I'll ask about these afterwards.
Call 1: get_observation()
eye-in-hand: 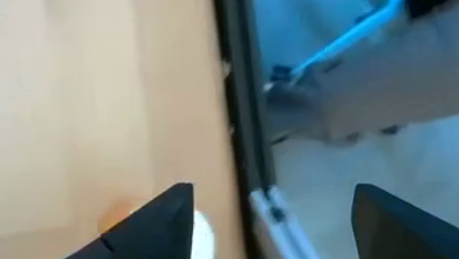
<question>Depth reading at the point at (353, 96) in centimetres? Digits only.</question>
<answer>69.0</answer>
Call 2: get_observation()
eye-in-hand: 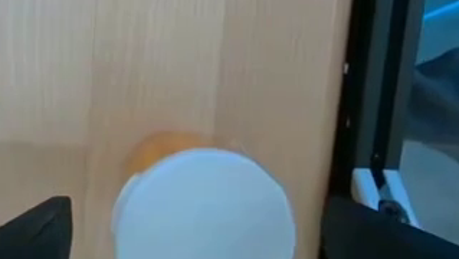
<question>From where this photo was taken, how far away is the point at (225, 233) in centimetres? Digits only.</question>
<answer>11.0</answer>
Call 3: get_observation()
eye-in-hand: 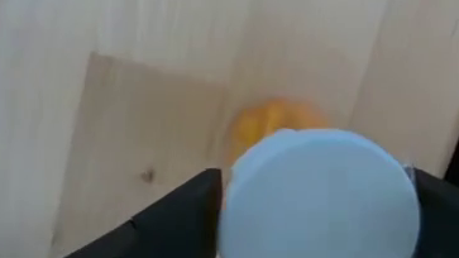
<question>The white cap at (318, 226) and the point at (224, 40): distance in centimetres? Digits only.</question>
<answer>7.9</answer>
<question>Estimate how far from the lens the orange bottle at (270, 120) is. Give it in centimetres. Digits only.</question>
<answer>14.3</answer>
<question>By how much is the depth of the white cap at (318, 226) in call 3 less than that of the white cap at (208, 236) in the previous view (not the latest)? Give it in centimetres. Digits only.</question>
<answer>2.9</answer>
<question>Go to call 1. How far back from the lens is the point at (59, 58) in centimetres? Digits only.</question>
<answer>23.9</answer>
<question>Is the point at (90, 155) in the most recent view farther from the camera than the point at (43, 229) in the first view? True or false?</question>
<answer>false</answer>
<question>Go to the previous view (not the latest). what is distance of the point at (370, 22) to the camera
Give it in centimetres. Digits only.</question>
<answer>18.7</answer>
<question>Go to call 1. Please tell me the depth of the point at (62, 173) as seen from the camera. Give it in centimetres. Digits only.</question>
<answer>23.4</answer>
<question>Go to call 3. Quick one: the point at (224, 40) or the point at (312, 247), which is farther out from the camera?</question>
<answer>point at (224, 40)</answer>
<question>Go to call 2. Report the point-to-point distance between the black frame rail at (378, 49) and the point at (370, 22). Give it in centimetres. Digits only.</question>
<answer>1.1</answer>
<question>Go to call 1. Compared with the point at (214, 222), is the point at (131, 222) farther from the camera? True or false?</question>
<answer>false</answer>
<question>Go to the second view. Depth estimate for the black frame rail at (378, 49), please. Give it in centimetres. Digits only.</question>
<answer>18.8</answer>
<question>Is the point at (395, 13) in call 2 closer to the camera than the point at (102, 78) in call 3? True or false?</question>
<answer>false</answer>
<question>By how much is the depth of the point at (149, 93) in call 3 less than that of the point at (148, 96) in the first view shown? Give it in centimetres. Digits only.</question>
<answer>11.3</answer>
